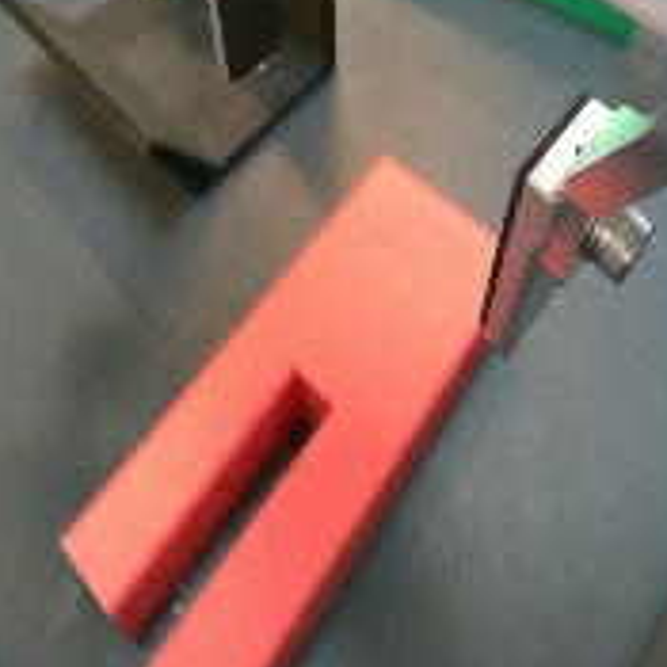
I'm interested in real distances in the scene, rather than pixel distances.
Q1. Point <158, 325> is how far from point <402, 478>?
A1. roughly 10.5 centimeters

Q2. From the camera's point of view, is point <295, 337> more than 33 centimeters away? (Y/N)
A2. N

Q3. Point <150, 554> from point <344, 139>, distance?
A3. I'd say 16.1 centimeters.

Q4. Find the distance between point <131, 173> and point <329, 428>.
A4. About 14.4 centimeters, straight-line.

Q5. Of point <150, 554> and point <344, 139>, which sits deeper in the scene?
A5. Point <344, 139>, I'd say.

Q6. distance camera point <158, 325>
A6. Depth: 23.2 centimeters.

